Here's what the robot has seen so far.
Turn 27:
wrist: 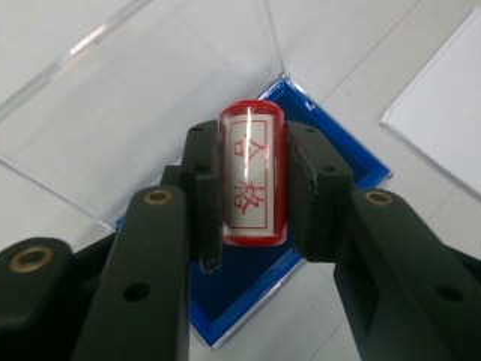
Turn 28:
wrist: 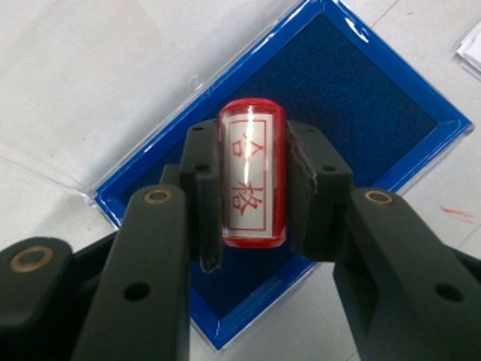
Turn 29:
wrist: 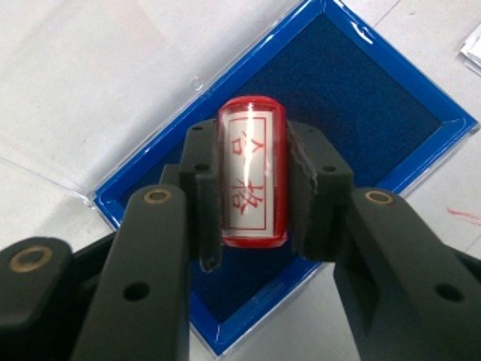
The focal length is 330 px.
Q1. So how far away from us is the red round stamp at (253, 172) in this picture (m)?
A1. about 0.101 m

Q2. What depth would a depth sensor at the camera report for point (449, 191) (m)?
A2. about 0.138 m

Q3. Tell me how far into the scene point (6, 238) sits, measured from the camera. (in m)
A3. about 0.153 m

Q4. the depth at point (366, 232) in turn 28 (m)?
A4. about 0.071 m

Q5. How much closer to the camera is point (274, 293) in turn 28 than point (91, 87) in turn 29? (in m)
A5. 0.029 m

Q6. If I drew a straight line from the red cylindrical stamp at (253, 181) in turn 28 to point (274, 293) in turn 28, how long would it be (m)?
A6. about 0.053 m

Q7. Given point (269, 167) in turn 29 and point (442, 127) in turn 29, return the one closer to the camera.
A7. point (269, 167) in turn 29

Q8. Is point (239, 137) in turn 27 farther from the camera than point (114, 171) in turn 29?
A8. nope

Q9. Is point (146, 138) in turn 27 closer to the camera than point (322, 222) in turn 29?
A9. nope

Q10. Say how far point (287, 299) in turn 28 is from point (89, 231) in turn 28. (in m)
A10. about 0.096 m

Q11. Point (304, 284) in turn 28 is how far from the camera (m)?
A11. about 0.143 m

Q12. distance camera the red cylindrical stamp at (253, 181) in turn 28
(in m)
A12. about 0.101 m

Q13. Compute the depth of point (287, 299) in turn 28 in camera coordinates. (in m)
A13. about 0.143 m

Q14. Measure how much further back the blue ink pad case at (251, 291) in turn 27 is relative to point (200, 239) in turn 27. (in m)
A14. about 0.082 m

